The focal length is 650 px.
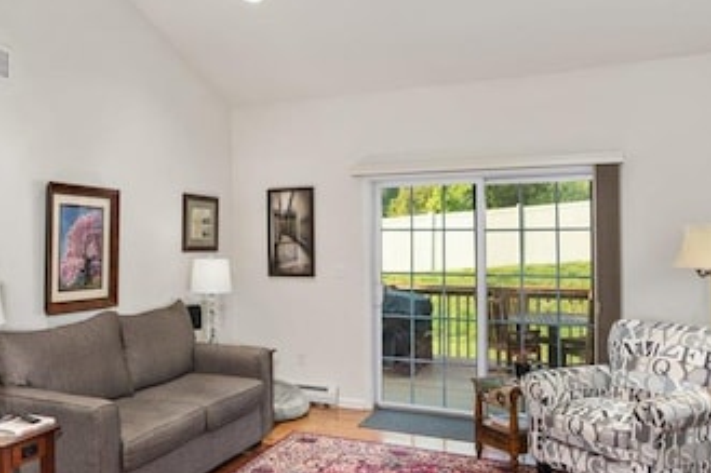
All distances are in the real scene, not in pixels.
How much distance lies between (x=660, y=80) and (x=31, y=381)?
4564mm

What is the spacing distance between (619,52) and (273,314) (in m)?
3.32

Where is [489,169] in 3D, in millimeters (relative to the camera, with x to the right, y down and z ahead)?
(965, -491, 5244)

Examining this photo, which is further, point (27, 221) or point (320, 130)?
point (320, 130)

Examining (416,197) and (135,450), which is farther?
(416,197)

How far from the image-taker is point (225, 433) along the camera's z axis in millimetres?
3897

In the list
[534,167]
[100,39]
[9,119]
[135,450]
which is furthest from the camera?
[534,167]

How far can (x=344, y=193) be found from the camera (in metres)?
5.70

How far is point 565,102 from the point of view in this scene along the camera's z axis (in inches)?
206

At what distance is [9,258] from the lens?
3.46 m

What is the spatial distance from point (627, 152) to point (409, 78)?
1.66 m

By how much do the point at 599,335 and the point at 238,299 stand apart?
2970 millimetres

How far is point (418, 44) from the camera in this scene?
16.4 ft

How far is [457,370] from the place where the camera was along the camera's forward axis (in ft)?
18.1

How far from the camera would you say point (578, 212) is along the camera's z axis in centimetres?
526

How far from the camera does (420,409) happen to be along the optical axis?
5584 millimetres

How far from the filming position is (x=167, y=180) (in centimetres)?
507

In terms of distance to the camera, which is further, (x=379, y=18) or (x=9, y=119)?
(x=379, y=18)

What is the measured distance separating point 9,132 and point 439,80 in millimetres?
3306

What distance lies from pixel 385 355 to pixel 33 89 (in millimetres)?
3551

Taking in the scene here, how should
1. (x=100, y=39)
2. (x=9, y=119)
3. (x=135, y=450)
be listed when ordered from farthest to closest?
(x=100, y=39) > (x=9, y=119) > (x=135, y=450)

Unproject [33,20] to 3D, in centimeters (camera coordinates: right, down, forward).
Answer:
(-193, -129, 371)

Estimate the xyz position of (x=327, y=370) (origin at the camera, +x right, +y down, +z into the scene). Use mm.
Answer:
(-270, 1183, 5702)
